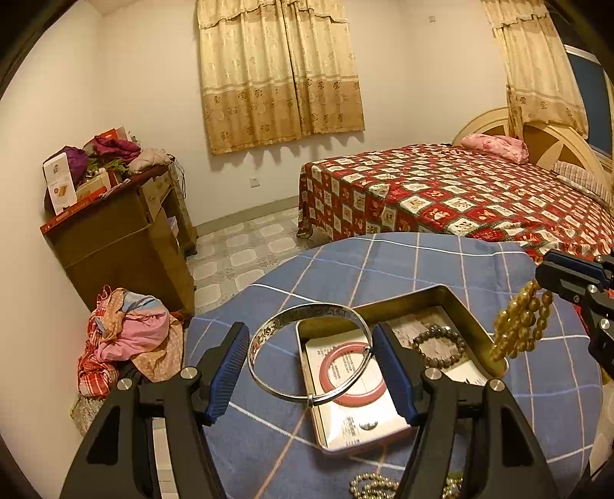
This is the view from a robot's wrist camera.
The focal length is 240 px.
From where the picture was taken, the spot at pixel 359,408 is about 0.20 m away.
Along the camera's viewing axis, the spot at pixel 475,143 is 1.42 m out.
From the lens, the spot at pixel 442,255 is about 0.39 m away.
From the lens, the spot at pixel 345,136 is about 2.13 m away.
